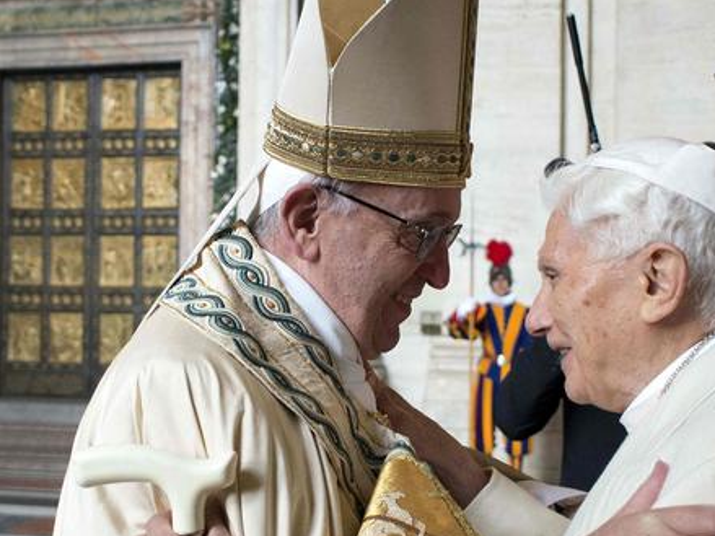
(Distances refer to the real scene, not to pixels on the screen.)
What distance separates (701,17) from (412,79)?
7394 mm

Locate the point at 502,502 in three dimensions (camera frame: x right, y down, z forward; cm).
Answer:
(27, 44, 204)

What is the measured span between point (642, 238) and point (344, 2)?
698 mm

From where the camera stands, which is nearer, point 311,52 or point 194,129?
point 311,52

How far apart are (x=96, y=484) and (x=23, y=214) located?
9505 millimetres

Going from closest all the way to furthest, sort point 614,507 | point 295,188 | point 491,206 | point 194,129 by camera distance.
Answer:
point 614,507 → point 295,188 → point 491,206 → point 194,129

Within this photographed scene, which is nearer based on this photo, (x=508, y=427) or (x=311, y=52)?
(x=311, y=52)

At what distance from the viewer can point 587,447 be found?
11.8ft

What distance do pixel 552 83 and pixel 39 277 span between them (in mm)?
5190

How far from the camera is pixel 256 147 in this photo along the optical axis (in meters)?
9.03

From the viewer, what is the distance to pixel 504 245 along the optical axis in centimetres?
727

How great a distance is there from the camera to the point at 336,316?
5.97 feet

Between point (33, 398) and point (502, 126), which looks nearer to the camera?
point (502, 126)

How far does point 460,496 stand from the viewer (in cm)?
207

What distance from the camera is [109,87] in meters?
10.3

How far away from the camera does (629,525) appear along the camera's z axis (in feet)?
4.12

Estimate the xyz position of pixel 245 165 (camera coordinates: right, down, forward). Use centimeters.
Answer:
(-94, -86, 910)

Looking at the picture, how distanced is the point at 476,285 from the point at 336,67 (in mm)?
6569

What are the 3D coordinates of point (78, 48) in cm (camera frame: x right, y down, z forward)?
(-258, -204, 1011)

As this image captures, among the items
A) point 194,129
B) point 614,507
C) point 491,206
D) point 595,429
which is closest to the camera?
point 614,507

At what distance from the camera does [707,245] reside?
157 cm

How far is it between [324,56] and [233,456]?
0.71 metres

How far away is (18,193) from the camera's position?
34.3ft
